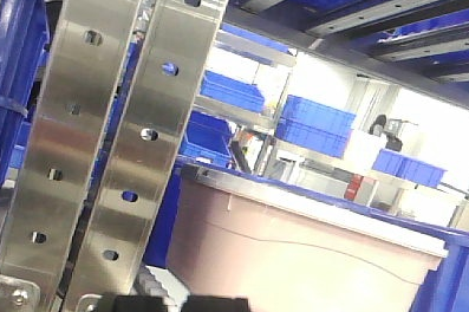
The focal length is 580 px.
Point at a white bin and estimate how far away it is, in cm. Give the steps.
Location: (305, 265)
Edges: (175, 223), (413, 301)
Span in pixels = √((413 - 175)² + (301 - 223)²) = 250 px
Real span ≈ 30.9 cm
Distance = focal length × real span / span in pixels = 580 × 30.9 / 250 = 71.7 cm
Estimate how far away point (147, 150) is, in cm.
44.6
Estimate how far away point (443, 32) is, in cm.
106.4
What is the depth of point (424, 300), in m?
0.899
